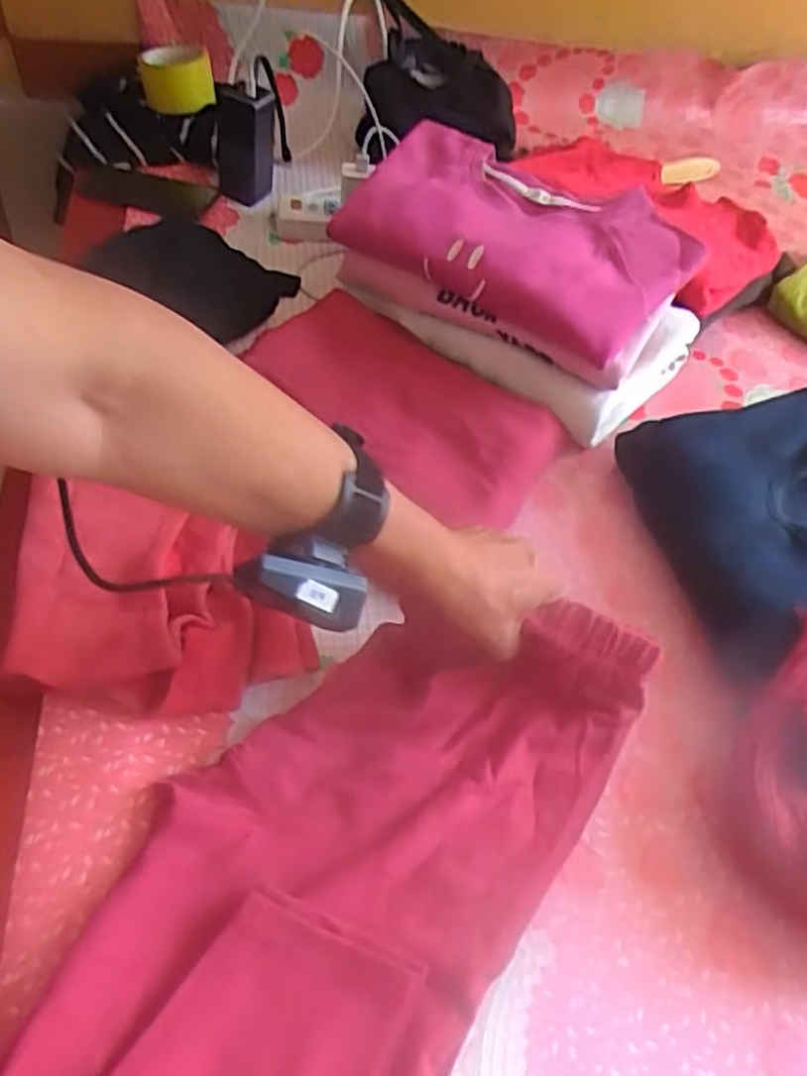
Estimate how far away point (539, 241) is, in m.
0.767
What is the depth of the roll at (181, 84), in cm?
102.5
